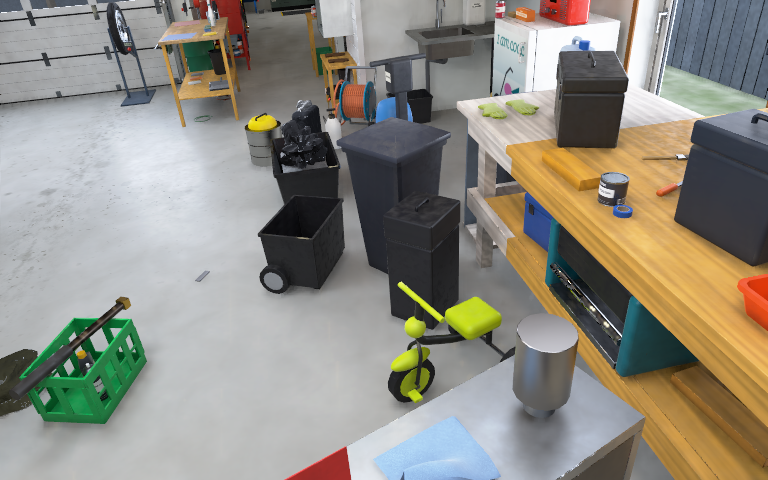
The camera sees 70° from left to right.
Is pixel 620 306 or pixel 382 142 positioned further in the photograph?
pixel 382 142

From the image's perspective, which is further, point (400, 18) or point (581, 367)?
point (400, 18)

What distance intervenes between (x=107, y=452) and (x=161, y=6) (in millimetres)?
6299

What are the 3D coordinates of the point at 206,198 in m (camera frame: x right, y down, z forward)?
(-1.399, -0.327, 4.362)

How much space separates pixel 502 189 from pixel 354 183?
2.773ft

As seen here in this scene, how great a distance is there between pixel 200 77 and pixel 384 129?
167.61 inches

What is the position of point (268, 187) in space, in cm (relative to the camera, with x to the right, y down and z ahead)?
(-93.2, -42.4, 446.5)

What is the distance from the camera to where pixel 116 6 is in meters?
6.481

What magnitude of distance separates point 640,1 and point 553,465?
337.0 cm

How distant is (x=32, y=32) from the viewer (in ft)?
22.486

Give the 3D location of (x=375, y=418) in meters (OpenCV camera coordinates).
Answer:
(-0.036, 0.766, 2.373)

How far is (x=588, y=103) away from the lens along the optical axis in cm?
223.3

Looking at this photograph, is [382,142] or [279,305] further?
[279,305]

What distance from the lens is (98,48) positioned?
279.18 inches

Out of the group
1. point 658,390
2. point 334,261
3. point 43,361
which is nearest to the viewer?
point 658,390

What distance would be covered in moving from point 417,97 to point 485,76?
76.2 cm

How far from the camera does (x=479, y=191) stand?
3.096 m

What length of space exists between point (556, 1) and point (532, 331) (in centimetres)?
319.5

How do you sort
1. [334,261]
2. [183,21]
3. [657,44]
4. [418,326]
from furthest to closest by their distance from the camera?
[183,21] → [657,44] → [334,261] → [418,326]

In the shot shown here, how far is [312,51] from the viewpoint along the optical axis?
7573 millimetres

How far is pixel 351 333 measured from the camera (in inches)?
112.60

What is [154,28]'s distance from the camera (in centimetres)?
711.1

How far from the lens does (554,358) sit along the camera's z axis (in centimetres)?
105.7
